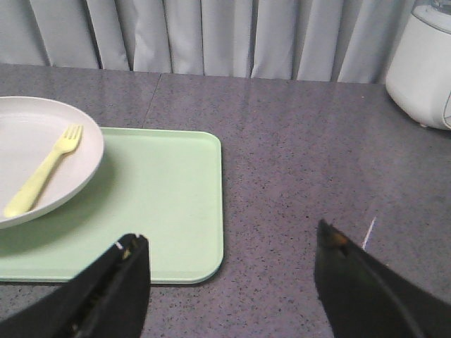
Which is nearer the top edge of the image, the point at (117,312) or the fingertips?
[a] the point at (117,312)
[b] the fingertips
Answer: b
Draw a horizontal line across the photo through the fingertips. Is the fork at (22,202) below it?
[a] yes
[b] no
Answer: b
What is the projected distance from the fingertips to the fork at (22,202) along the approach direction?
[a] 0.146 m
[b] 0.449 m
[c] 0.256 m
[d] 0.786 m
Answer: c
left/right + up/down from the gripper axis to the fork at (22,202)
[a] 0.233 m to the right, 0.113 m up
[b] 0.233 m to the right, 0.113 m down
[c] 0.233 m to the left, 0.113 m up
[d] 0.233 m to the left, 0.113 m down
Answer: d
